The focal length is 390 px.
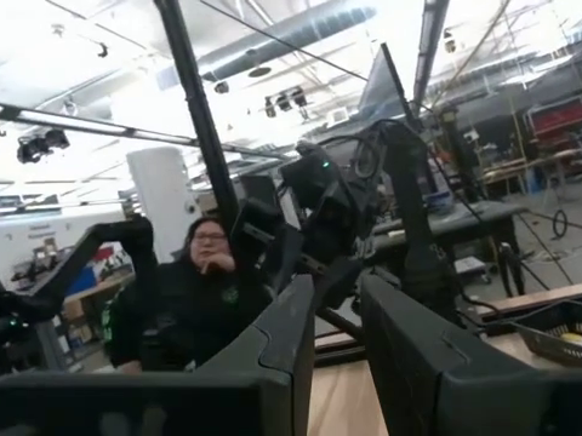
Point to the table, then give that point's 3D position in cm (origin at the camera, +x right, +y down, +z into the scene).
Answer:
(343, 394), at (8.9, 29.9, 66.2)

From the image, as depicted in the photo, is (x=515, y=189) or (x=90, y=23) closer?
(x=90, y=23)

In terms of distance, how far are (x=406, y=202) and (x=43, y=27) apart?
359.8cm

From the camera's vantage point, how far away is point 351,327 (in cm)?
77.6

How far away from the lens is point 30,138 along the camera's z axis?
4822mm

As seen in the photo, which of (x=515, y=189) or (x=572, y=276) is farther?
(x=515, y=189)

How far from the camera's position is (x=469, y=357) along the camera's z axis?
62mm

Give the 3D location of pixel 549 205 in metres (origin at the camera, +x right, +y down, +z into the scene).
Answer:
(2.868, -0.140, 4.284)

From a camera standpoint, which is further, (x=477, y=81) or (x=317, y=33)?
(x=477, y=81)

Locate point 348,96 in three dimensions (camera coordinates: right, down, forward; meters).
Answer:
(0.694, -1.465, 4.734)

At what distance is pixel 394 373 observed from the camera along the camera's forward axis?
79 millimetres

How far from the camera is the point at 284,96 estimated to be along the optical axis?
476.4 cm

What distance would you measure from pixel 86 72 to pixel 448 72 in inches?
150.33

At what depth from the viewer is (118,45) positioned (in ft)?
12.04

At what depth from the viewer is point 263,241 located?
42.7cm

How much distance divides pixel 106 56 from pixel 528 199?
4610 mm

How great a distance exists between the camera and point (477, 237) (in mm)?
1162

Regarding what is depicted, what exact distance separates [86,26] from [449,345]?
4.04 metres
